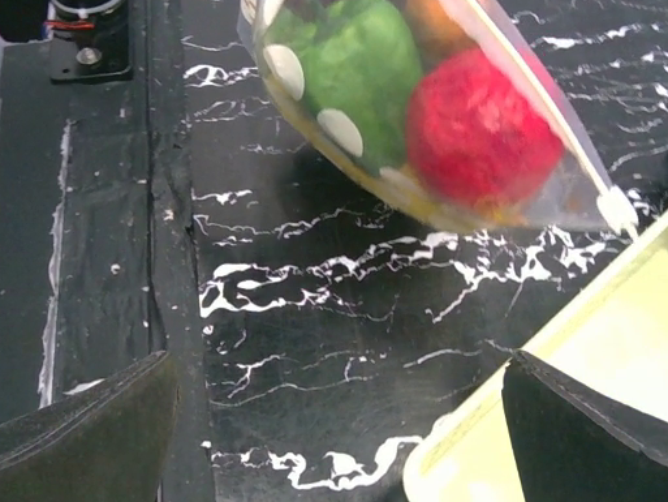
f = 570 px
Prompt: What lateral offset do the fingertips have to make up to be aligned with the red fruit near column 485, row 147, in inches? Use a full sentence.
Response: Compared with the fingertips, the red fruit near column 485, row 147 sits off to the side by 2.8 in right.

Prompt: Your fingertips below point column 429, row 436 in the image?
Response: No.

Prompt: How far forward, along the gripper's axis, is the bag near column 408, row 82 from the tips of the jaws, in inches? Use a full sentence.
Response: Ignoring sideways offset, the bag near column 408, row 82 is ahead of the fingertips along the gripper's pointing direction by 6.1 in.

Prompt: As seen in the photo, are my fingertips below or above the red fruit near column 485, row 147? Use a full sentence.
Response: In the photo, the fingertips are below the red fruit near column 485, row 147.

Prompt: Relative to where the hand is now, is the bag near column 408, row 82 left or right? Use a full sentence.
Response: Horizontally, the bag near column 408, row 82 is offset from the gripper to the right.

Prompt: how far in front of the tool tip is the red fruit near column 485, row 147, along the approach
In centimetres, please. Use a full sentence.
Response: The remaining forward travel before the fingers are even with the red fruit near column 485, row 147 is 12.4 cm.

